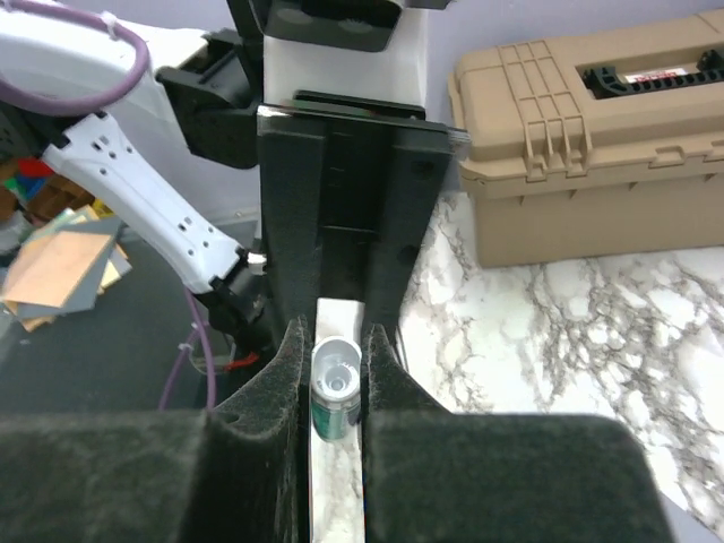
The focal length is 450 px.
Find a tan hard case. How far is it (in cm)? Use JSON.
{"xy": [571, 174], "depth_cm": 44.7}
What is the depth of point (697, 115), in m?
0.417
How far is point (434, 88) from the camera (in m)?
0.642
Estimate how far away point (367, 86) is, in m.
0.154
